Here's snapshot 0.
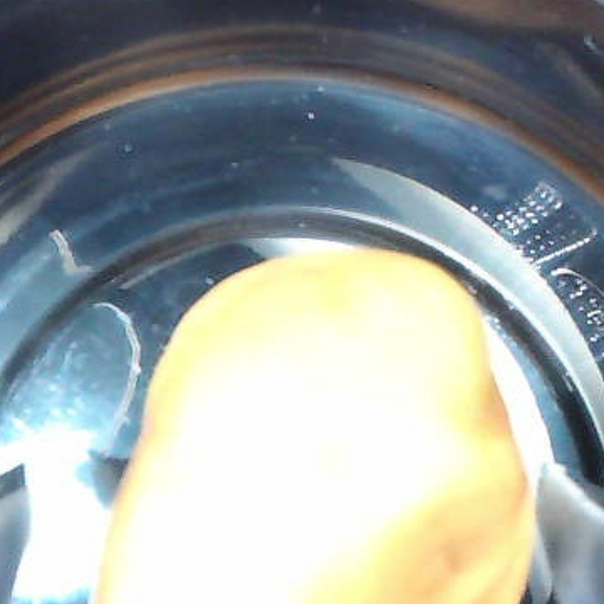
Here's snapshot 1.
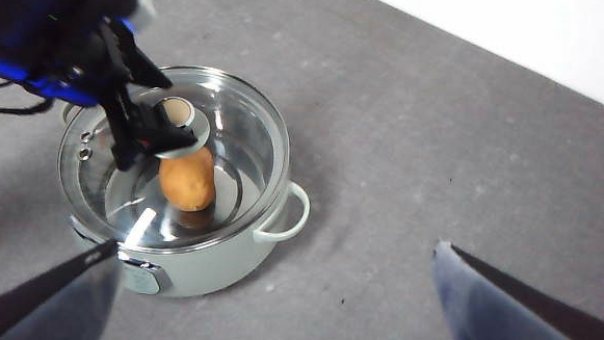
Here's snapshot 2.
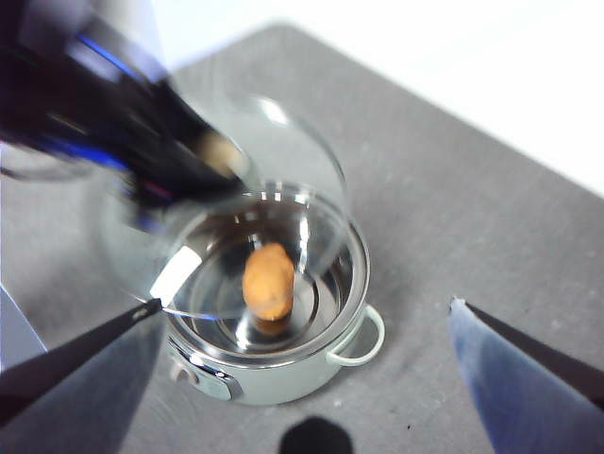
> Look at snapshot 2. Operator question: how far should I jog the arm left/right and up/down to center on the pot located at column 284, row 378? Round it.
left by 1 inch and down by 9 inches
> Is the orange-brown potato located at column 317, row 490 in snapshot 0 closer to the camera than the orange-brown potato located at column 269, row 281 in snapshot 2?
yes
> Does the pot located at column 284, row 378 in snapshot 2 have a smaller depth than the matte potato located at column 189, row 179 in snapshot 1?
yes
